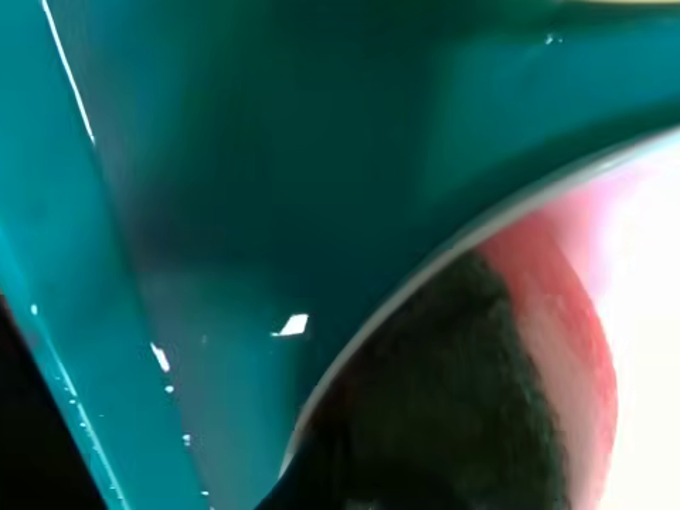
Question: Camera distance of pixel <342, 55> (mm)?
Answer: Depth: 75 millimetres.

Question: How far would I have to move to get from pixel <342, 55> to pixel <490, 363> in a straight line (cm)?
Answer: ~5.6 centimetres

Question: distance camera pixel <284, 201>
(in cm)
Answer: Roughly 8.8 centimetres.

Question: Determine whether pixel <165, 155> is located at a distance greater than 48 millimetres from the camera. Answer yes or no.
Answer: Yes.

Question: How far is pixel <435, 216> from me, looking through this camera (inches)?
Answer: About 3.4 inches from the camera.

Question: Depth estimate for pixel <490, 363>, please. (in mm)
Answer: 75 millimetres.

